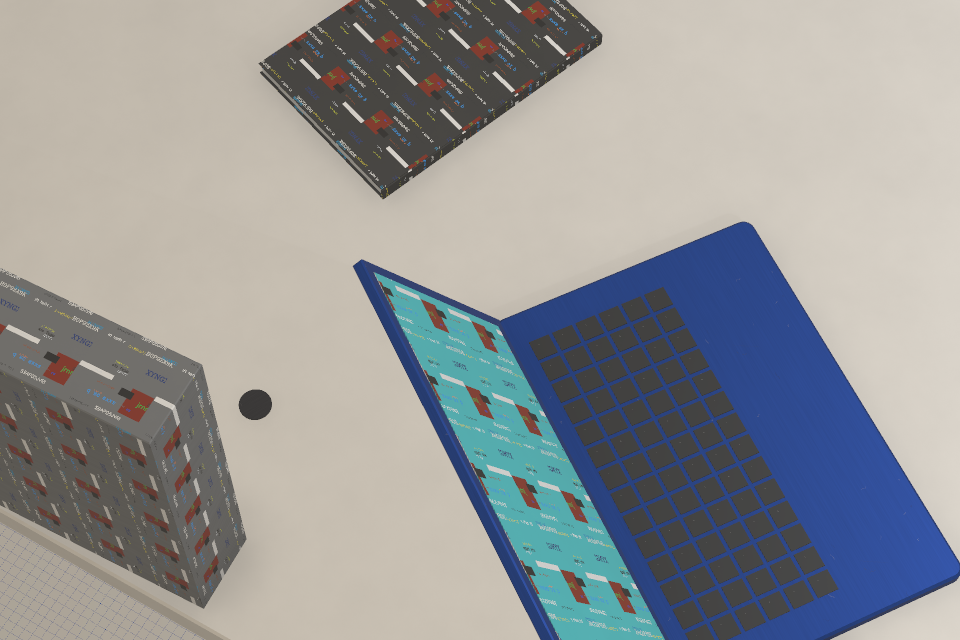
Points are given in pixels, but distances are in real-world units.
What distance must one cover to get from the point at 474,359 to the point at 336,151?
26.6cm

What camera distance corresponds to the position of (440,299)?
1444 millimetres

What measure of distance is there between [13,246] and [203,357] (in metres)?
0.177

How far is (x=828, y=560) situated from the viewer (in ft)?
4.716

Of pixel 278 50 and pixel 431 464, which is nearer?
pixel 431 464

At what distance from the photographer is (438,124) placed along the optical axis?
1.606 meters

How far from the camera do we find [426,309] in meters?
1.405

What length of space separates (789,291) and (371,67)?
14.75 inches

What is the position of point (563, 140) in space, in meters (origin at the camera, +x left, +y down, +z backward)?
(-0.065, -0.140, -1.615)

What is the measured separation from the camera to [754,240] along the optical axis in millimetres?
1559

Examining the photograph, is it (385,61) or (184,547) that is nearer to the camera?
(184,547)

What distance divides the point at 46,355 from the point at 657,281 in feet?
1.667

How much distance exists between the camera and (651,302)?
5.027ft

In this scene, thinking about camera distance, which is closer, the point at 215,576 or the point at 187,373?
the point at 187,373

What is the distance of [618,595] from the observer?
54.22 inches

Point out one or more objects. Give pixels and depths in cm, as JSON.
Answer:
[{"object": "coin", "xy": [255, 404], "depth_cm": 150.4}, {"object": "book", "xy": [422, 75], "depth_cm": 162.8}]

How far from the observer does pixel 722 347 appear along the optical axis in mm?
1516

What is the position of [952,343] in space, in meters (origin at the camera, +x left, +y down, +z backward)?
(-0.350, 0.017, -1.532)
